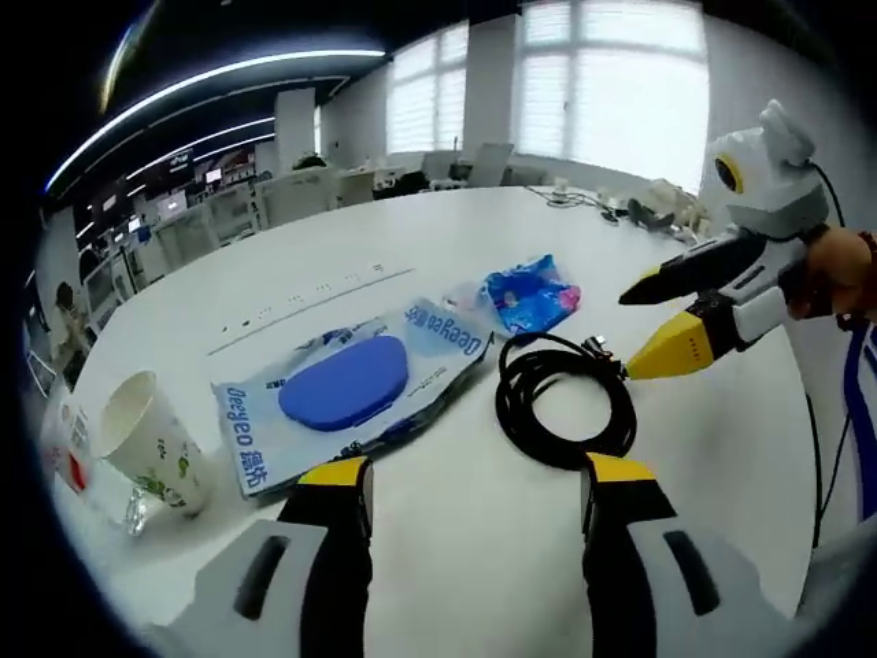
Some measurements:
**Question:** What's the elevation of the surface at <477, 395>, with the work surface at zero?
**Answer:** 0.000m

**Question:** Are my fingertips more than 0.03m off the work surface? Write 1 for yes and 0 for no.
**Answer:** 1

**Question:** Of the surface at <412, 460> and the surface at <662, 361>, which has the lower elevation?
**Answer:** the surface at <412, 460>

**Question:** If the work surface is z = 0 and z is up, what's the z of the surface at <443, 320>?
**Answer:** 0.025m

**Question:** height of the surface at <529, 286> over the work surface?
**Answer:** 0.020m

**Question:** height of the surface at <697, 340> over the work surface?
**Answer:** 0.101m

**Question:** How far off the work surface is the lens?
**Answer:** 0.161m

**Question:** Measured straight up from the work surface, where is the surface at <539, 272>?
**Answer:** 0.028m

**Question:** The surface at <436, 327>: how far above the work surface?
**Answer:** 0.019m

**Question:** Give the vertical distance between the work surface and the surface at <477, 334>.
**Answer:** 0.028m

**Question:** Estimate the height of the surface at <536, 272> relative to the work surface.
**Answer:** 0.030m

